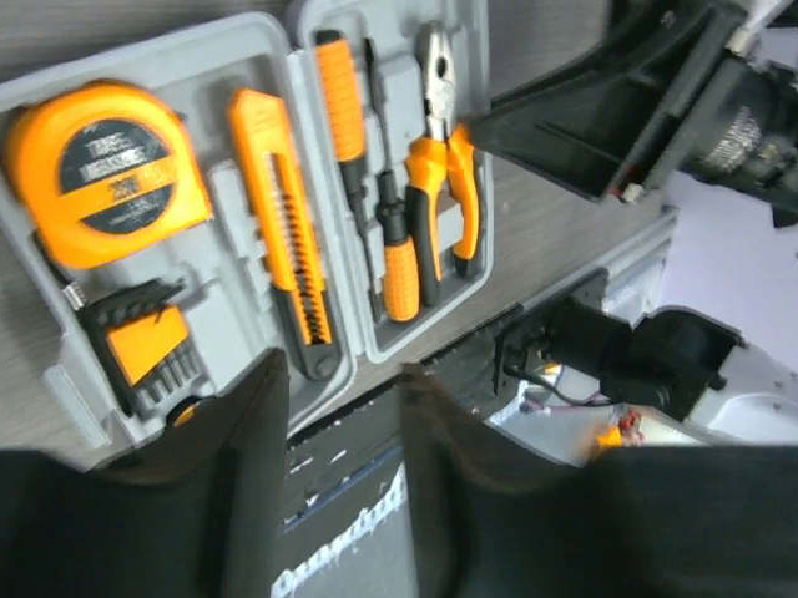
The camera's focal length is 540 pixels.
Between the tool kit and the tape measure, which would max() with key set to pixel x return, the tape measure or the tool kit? the tool kit
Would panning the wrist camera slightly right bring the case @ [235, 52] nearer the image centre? no
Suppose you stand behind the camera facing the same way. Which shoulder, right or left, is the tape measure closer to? left
